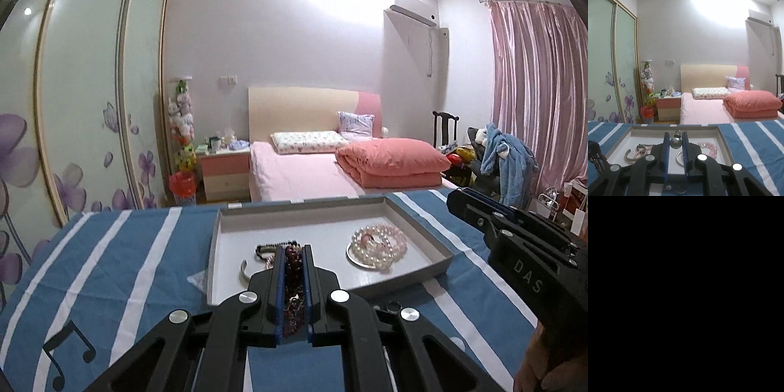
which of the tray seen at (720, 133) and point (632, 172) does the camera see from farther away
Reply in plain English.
Measured from the camera, the farther of the tray seen at (720, 133) and point (632, 172) is the tray seen at (720, 133).

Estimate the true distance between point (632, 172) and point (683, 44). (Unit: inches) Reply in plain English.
In the real scene, point (632, 172) and point (683, 44) are separated by 92.7 inches, point to point.

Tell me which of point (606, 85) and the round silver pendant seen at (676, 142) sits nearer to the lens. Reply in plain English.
When point (606, 85) and the round silver pendant seen at (676, 142) are compared by distance to the camera, the closer is the round silver pendant seen at (676, 142).

